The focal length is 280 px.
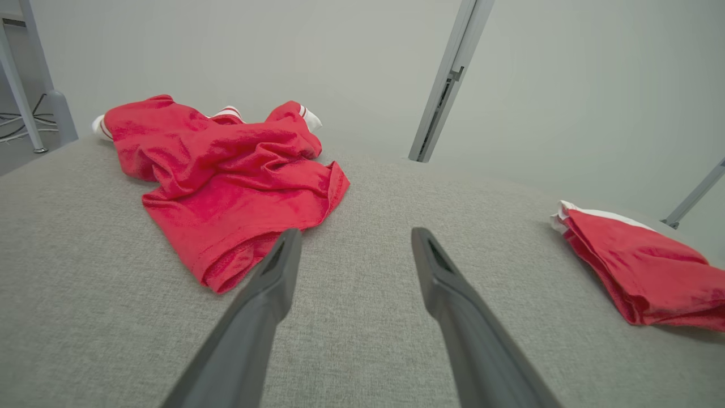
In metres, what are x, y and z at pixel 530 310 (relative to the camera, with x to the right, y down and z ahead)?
(0.141, 0.078, 0.230)

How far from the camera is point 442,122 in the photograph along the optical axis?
0.78 metres

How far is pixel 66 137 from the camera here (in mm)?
753

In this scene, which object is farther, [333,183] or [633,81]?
[633,81]

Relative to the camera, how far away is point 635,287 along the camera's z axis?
0.816ft

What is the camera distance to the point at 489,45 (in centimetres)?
66.5

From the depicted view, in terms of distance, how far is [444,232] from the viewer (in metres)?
0.29

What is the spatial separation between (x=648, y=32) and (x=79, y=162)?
1.15m

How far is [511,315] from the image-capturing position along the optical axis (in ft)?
0.73

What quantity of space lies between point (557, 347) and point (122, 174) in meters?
0.42

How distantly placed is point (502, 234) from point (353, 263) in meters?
0.19

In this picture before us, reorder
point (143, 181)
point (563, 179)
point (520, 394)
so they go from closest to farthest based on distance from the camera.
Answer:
point (520, 394)
point (143, 181)
point (563, 179)

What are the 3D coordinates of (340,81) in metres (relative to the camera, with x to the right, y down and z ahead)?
(-0.055, -0.345, 0.708)

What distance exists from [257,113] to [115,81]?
37.0cm

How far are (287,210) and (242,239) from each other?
2.50 inches

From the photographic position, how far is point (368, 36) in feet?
2.13

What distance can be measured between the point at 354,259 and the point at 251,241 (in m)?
0.08

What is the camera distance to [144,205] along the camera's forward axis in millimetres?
227

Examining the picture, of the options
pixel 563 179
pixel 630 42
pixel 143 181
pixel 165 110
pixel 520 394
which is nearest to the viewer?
pixel 520 394

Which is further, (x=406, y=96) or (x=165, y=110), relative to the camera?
(x=406, y=96)

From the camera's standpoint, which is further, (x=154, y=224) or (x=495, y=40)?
(x=495, y=40)

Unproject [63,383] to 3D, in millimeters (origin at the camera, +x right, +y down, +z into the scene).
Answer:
(-149, 84, 128)

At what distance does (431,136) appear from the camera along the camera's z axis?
80.6 cm
